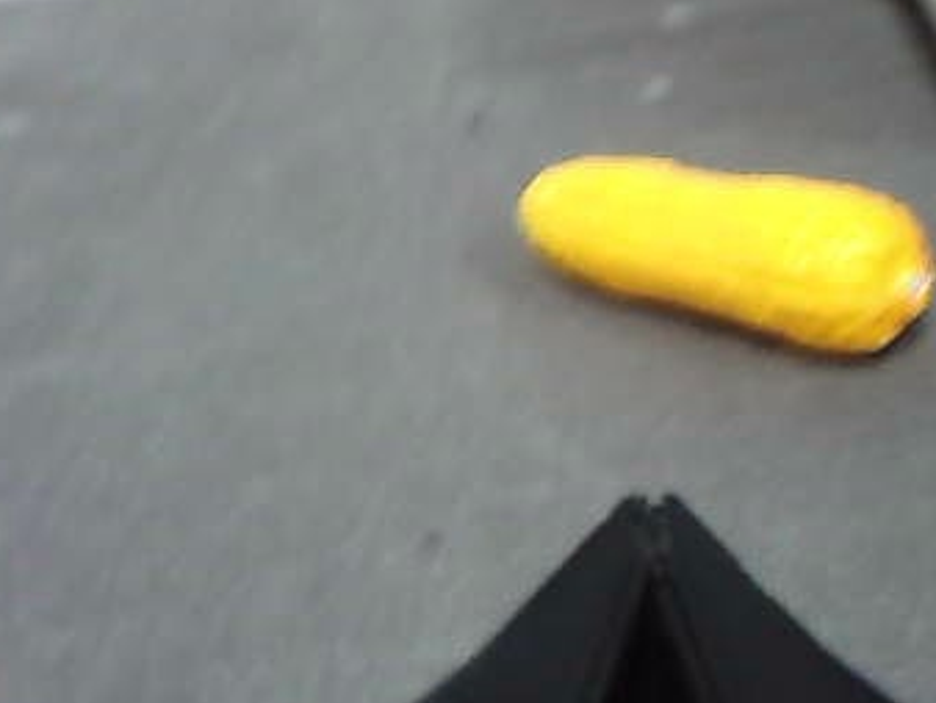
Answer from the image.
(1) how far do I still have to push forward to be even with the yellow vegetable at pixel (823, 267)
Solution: Roughly 20.8 centimetres ahead of the tips.
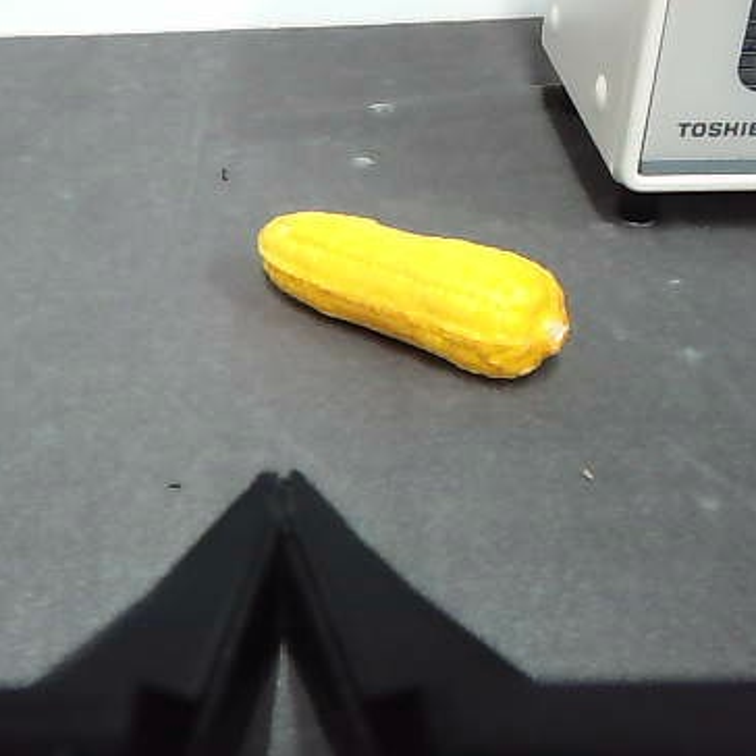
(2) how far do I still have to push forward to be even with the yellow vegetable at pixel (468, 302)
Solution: Roughly 20.7 centimetres ahead of the tips.
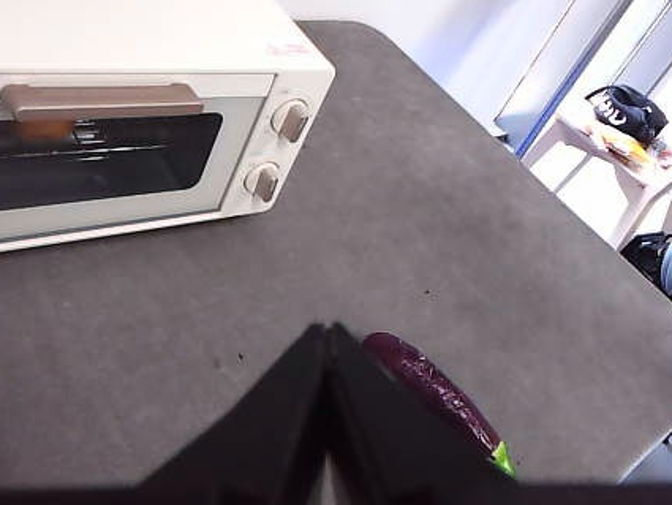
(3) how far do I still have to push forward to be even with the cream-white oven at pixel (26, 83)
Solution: Roughly 35.3 centimetres ahead of the tips.
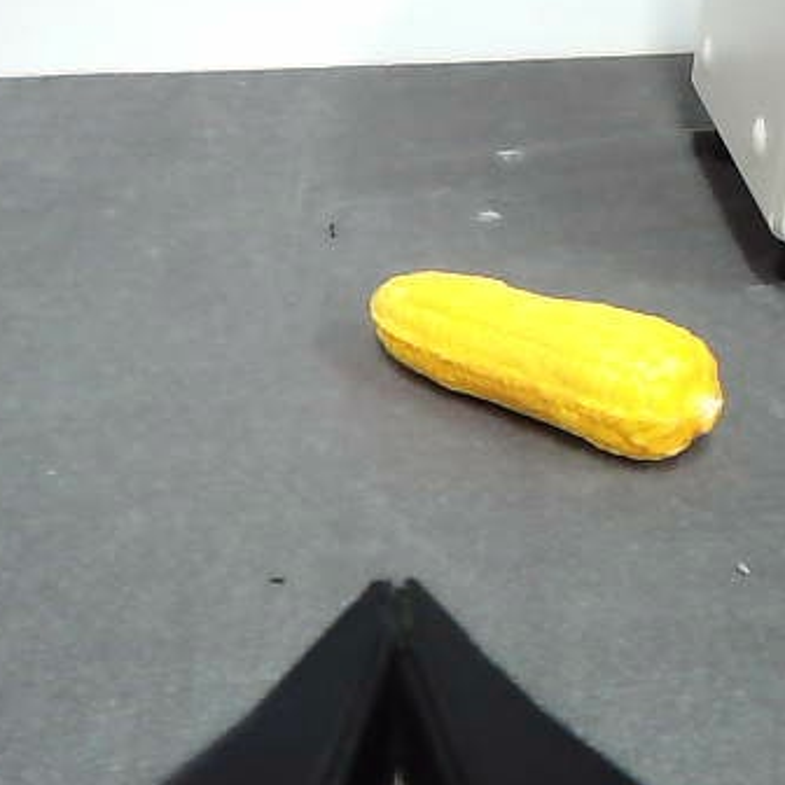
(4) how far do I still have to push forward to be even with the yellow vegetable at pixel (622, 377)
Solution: Roughly 20.5 centimetres ahead of the tips.
